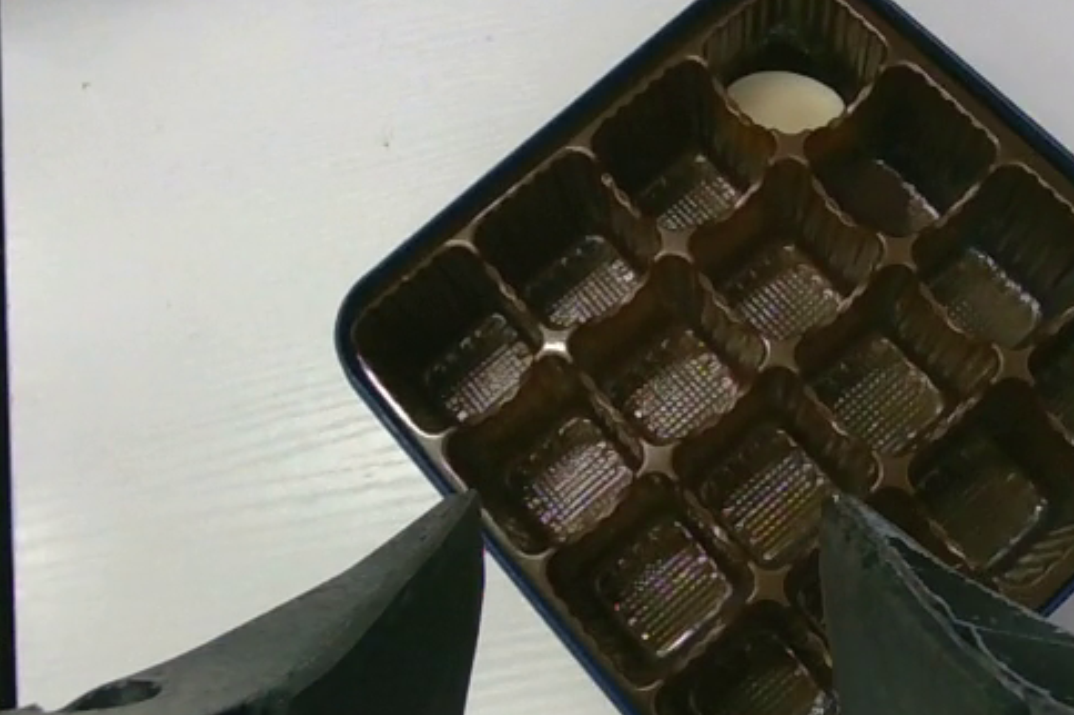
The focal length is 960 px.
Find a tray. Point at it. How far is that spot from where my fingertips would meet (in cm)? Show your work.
Where the fingertips would meet: at (648, 513), depth ≈ 15.0 cm
Tray: at (724, 318), depth ≈ 27.3 cm
Ahead = object depth - fingertip depth = 27.3 - 15.0 = 12.3 cm
Right of the fingertips ≈ 2.0 cm
Down from the fingertips ≈ -4.1 cm
Straight-line distance = √(ahead² + right² + down²) = √(12.3² + 2.0² + (-4.1)²) = 13.1 cm
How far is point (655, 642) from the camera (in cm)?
28.2
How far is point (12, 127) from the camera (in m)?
0.355
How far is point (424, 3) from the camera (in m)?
0.351
